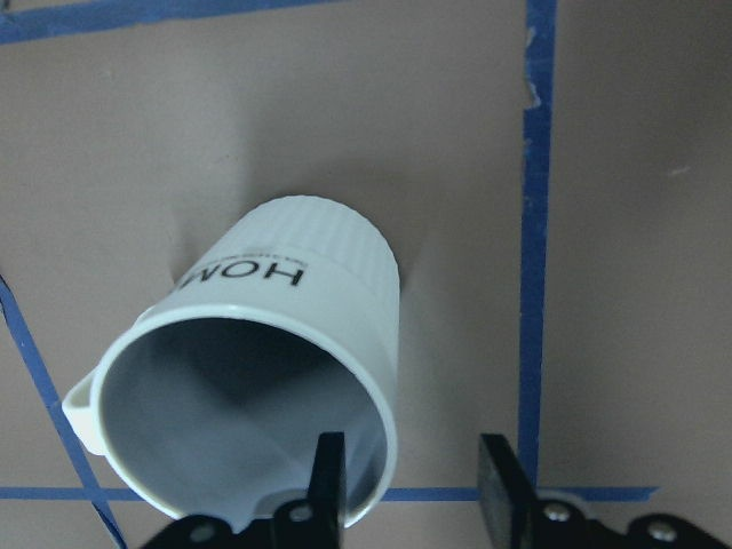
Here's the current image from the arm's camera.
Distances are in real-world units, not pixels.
How far is it from the point at column 54, row 277 over to the point at column 476, row 285? No need to be exact. Answer in a sentence.
Answer: It comes to 19 centimeters.
how far away is the point at column 444, row 116 from the point at column 519, row 133
No need to be exact. Tell me briefly.
Answer: Close to 3 centimeters.
Which is at less depth: the point at column 54, row 277 or the point at column 519, row 133? Answer in a sentence.
Answer: The point at column 519, row 133 is closer to the camera.
How far does the camera sit from the point at column 116, row 302? No need to be exact. Tell me briefly.
Answer: 24 centimeters from the camera.
How far off is the point at column 116, row 302 from the point at column 287, row 134? No need to be exact. Answer in a sentence.
Answer: I'd say 12 centimeters.
Need depth of the point at column 476, row 285 from the camera. No need to be exact. Tell me briefly.
Answer: About 22 centimeters.
Where along the depth axis is the point at column 287, row 134, counting from the camera? No need to be exact. Answer in a sentence.
Answer: It's 20 centimeters away.
what is distance of the point at column 444, row 116 to the camera
No need to be exact. Answer in a sentence.
Answer: I'd estimate 19 centimeters.
